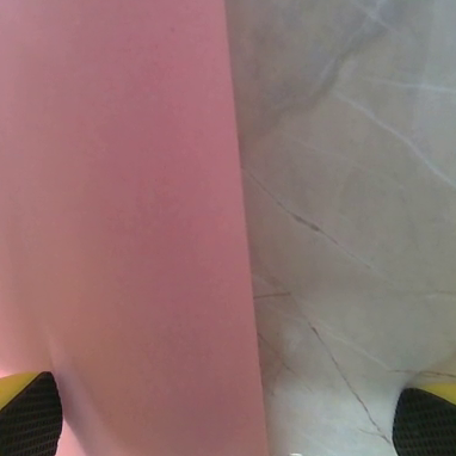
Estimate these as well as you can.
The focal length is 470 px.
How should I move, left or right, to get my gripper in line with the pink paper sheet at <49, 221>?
Left

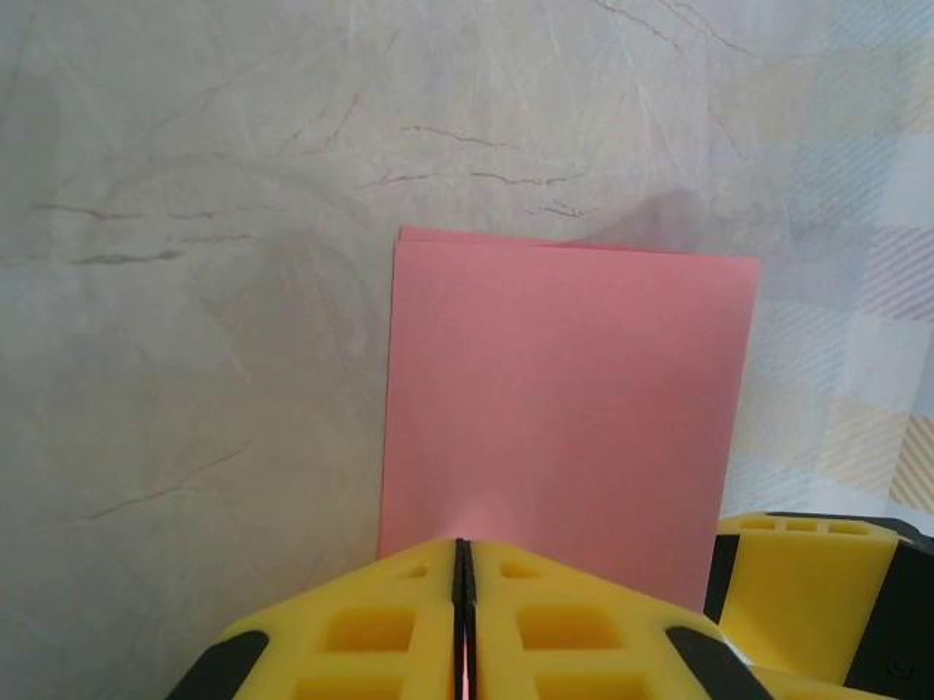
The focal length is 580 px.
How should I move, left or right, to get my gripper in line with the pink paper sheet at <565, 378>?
Right

